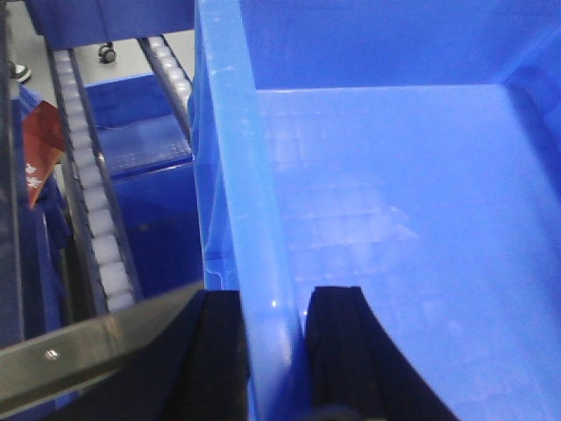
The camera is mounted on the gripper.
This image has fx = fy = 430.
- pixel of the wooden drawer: Wooden drawer not found.
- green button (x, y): No green button visible.
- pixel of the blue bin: (394, 194)
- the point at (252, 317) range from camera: 10.8 centimetres.
